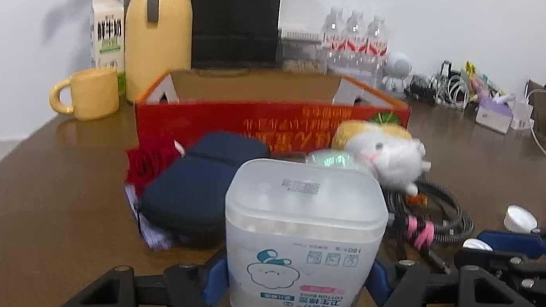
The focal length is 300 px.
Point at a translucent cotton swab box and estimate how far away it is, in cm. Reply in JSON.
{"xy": [304, 230], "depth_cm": 10.0}
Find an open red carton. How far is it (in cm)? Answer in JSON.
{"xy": [260, 119], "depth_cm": 30.6}
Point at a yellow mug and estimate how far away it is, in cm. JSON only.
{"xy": [90, 95], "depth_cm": 39.7}
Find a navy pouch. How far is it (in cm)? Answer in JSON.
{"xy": [197, 182], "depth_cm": 20.3}
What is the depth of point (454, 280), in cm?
9.2
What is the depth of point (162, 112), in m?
0.272
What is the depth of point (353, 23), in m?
0.724
